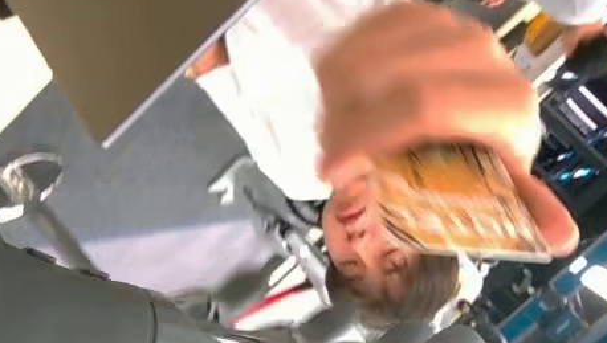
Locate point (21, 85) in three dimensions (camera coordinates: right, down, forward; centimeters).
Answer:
(-29.0, -8.9, 60.5)

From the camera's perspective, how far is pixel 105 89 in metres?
0.326

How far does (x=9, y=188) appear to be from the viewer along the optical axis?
2.070 m

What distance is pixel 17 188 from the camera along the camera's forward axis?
208.1 centimetres

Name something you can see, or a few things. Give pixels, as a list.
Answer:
- card (456, 199)

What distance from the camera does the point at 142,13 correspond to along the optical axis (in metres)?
0.329

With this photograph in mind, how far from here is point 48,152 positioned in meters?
2.212

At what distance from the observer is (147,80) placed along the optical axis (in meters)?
0.314

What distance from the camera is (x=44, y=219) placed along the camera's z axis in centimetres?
205.9

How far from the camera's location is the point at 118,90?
32.1cm
